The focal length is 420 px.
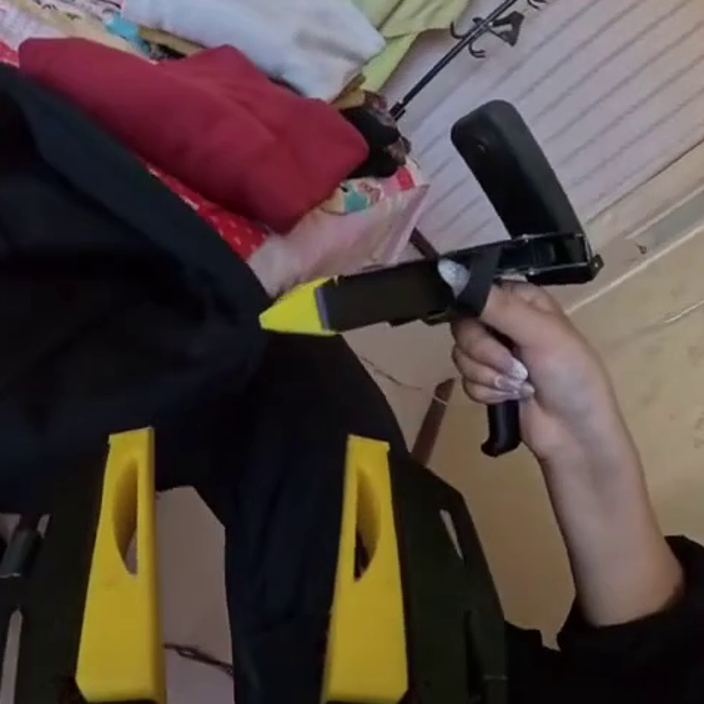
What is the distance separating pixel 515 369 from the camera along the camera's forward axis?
8.53 inches

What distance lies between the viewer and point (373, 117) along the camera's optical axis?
0.69 metres

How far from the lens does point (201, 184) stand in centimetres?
37.3

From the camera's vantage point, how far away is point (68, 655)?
45mm

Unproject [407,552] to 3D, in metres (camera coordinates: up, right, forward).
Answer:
(-0.042, 0.013, 0.083)

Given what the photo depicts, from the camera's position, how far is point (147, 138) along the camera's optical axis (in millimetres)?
355

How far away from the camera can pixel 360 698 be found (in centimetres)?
5.2

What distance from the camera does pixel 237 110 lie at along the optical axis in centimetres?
37.8

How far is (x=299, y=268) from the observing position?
45.3cm

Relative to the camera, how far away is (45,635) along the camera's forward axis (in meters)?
0.05
